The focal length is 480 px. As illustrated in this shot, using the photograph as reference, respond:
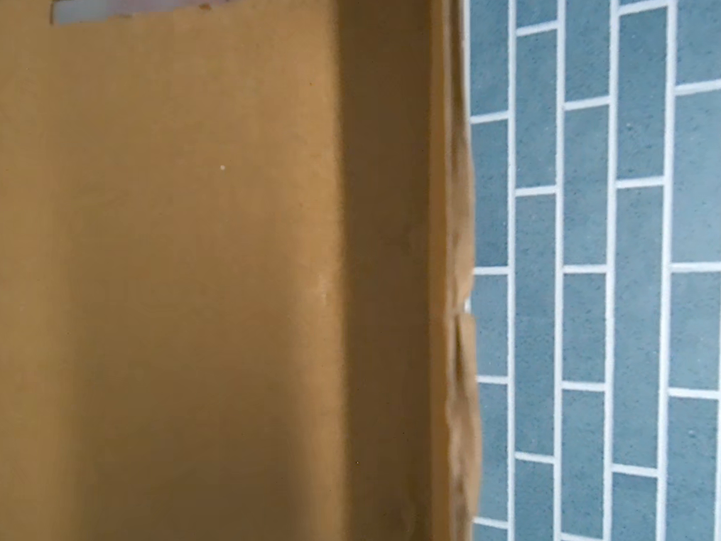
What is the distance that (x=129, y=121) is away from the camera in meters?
0.12

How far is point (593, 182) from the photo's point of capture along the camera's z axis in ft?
1.24

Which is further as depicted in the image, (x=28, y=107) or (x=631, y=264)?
(x=631, y=264)

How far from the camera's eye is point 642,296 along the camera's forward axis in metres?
0.35

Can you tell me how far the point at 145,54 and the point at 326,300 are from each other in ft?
0.22

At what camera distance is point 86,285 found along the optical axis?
0.12 meters

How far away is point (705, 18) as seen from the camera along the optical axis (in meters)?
0.34

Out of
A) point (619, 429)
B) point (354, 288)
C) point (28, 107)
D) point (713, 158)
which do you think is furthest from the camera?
point (619, 429)

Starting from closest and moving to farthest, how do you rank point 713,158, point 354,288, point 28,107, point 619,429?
1. point 354,288
2. point 28,107
3. point 713,158
4. point 619,429

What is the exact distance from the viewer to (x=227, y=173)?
0.12 meters

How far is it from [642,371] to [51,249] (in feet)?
1.25

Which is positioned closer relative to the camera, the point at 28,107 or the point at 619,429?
the point at 28,107

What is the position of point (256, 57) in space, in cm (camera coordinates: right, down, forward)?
(-2.2, -4.3, 11.5)

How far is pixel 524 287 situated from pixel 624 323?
0.09 m

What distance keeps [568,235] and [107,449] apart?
14.18 inches

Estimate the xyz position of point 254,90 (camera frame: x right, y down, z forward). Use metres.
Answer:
(-0.022, -0.036, 0.115)

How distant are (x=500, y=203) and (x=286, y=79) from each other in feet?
1.10

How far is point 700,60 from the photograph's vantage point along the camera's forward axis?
340 millimetres

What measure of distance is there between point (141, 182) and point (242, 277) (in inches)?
1.27

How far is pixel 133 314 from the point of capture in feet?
0.39

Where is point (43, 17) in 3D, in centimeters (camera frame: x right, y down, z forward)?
(-7.3, -5.5, 13.2)

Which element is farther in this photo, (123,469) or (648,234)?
(648,234)

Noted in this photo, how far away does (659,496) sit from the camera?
34.3cm
